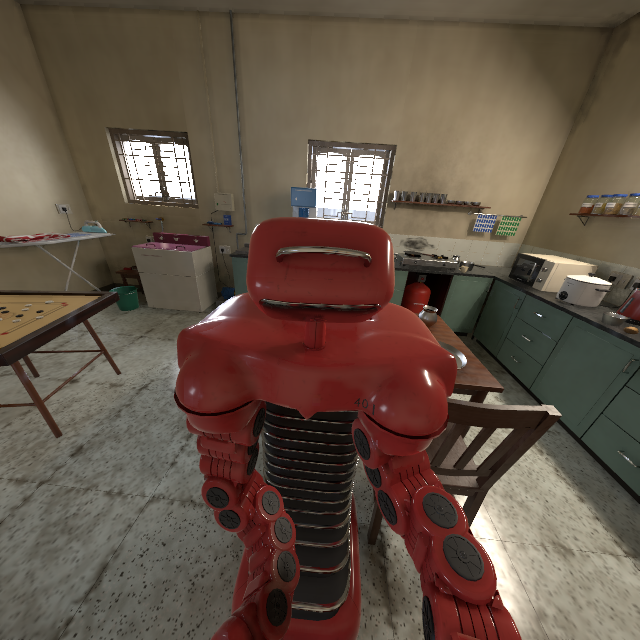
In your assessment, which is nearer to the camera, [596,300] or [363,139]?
[596,300]

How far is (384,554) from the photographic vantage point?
1.06 m

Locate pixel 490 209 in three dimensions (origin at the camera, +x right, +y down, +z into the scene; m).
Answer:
(2.047, -1.327, 2.810)

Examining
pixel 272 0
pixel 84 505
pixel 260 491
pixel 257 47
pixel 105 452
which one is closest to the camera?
pixel 260 491

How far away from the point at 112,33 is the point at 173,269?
2369mm

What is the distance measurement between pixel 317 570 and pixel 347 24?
3.94 metres

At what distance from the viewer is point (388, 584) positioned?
3.215 feet

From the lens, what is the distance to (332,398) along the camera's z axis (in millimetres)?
393

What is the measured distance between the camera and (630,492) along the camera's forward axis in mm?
1367

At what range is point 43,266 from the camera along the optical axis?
272.2 cm

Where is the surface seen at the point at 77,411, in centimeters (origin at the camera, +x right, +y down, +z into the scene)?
(-169.5, 64.0, 163.6)

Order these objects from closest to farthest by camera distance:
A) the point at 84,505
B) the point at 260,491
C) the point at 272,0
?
the point at 260,491 < the point at 84,505 < the point at 272,0

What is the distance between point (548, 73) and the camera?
7.456 ft

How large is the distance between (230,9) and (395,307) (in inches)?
136.99

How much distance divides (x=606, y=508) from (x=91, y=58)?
565.7cm

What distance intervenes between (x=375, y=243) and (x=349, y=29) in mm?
3342

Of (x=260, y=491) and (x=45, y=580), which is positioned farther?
(x=45, y=580)

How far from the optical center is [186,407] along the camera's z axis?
15.27 inches

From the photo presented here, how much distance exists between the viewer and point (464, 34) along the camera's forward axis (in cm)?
220.2

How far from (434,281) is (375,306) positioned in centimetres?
319.9

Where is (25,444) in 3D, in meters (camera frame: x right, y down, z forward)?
(-1.770, 0.748, 1.407)

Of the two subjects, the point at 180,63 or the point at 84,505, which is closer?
the point at 84,505

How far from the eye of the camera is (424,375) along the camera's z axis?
1.295 ft
